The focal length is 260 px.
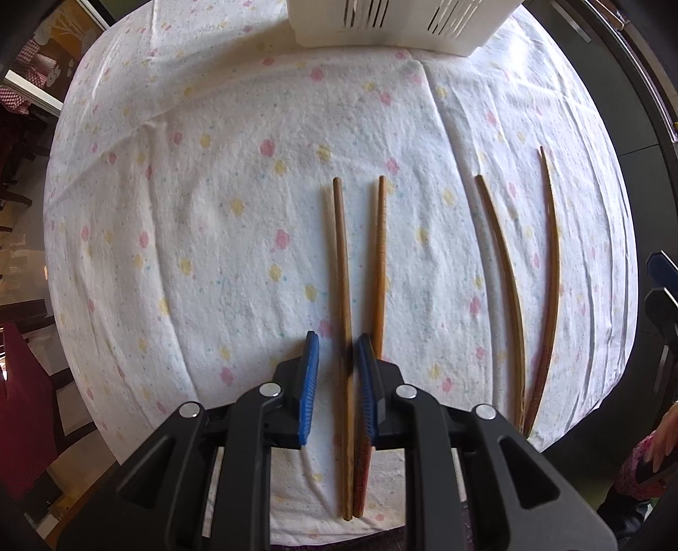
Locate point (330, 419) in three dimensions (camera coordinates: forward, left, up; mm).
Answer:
(131, 3, -79)

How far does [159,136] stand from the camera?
115 millimetres

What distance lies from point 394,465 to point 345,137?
201 millimetres

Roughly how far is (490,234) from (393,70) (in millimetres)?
117

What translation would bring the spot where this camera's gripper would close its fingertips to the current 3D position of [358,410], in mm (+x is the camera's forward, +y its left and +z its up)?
(1, -12, -38)

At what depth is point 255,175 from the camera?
0.400 feet

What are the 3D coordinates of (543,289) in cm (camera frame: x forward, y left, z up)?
(13.7, -14.2, -0.8)

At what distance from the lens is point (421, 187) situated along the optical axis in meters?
0.13

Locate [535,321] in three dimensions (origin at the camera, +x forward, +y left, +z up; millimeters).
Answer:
(138, -135, -29)

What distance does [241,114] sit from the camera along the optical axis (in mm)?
119

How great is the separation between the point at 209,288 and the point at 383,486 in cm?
17.3

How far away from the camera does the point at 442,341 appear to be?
133 mm

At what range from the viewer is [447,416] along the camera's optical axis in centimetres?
6.8

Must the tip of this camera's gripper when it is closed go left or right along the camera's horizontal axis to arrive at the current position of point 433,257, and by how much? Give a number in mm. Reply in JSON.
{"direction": "right", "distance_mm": 51}

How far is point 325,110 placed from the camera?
0.12 m

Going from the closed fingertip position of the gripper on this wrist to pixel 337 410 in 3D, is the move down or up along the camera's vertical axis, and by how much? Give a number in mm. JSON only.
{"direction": "down", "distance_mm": 38}

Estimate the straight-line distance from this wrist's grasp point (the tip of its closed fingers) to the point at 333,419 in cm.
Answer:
4.5

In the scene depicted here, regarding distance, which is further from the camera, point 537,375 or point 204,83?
point 537,375

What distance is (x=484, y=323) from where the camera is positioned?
13.5 cm

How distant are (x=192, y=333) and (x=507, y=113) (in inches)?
9.78

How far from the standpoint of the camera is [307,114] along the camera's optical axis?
12.1cm

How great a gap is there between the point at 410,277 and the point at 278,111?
11.6 cm

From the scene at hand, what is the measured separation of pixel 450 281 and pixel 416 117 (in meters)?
0.10
